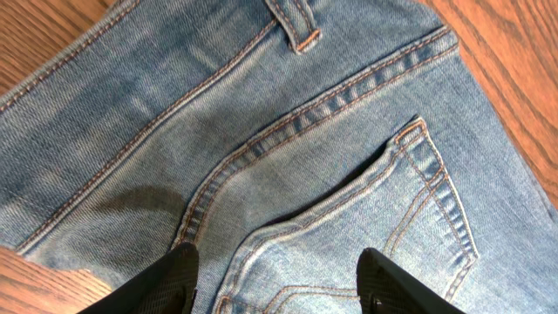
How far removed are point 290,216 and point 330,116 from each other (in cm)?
6.0

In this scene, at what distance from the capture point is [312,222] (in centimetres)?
16.1

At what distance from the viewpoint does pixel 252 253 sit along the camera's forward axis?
0.160m

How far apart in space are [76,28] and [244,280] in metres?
0.151

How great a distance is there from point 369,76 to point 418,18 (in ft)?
0.123

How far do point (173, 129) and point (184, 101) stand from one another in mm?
15

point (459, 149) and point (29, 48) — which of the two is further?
point (459, 149)

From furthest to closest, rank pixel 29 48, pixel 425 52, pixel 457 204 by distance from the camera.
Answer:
pixel 457 204
pixel 425 52
pixel 29 48

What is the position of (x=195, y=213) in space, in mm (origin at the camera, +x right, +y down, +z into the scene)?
(-44, 29, 149)

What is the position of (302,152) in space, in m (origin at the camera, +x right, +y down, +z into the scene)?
(0.012, -0.003, 0.151)

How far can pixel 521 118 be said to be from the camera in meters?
0.169

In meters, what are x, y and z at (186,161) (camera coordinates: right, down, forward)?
(-0.048, 0.002, 0.144)

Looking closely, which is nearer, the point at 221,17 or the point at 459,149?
the point at 221,17

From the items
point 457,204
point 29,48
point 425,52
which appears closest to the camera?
point 29,48

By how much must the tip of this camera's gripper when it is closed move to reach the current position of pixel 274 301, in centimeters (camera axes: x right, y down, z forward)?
(-0.2, 5.3, 7.6)

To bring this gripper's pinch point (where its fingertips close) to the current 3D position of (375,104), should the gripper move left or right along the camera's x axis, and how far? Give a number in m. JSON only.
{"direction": "right", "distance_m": 0.052}

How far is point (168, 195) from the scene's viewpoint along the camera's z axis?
0.145 metres

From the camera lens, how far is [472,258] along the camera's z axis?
0.191 meters

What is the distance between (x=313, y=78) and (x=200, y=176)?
7.7 centimetres

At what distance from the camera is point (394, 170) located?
163mm

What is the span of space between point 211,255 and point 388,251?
0.357ft

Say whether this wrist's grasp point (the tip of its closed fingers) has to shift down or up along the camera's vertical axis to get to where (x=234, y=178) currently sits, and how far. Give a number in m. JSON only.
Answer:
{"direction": "up", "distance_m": 0.023}

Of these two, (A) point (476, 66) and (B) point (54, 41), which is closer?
(B) point (54, 41)

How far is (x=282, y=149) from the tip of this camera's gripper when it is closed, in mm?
66

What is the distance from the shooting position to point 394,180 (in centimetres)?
16.4

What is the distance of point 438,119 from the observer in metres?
0.159

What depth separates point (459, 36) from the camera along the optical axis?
14.9 cm
